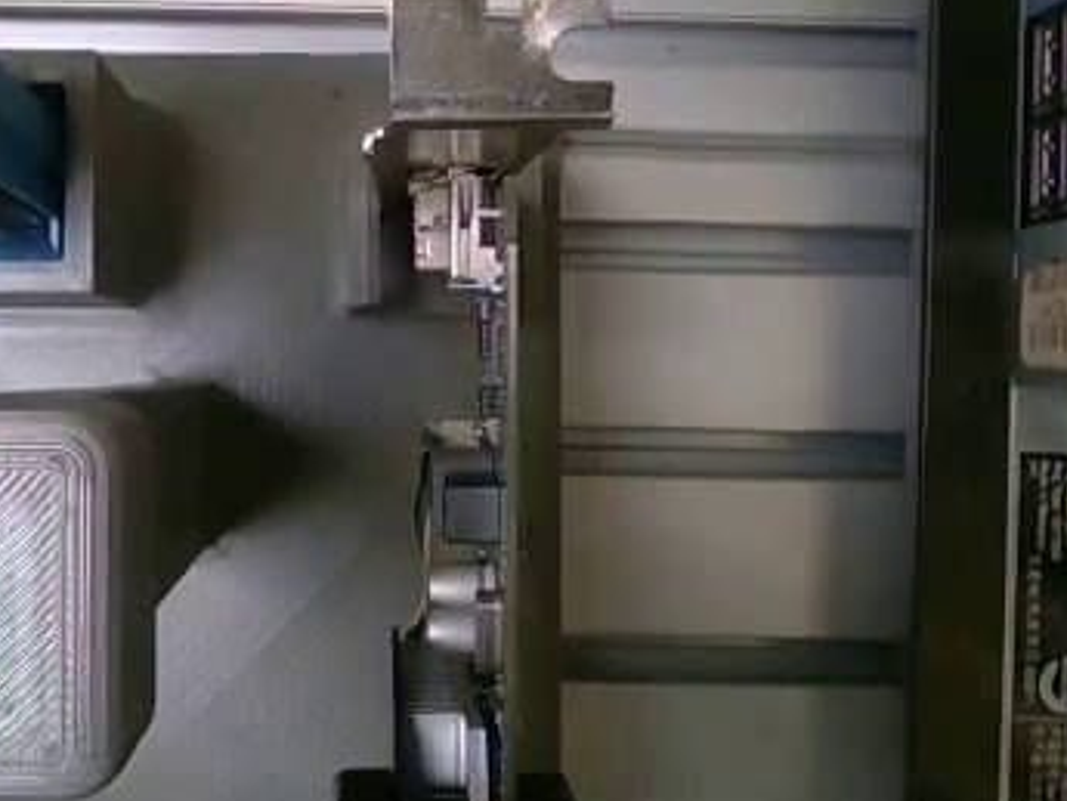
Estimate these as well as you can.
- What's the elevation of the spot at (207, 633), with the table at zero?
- Its height is 0.0 cm.
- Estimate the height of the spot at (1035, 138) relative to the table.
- Its height is 2.7 cm.
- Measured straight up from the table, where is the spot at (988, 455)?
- Its height is 1.7 cm.
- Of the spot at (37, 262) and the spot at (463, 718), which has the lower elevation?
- The spot at (37, 262) is lower.
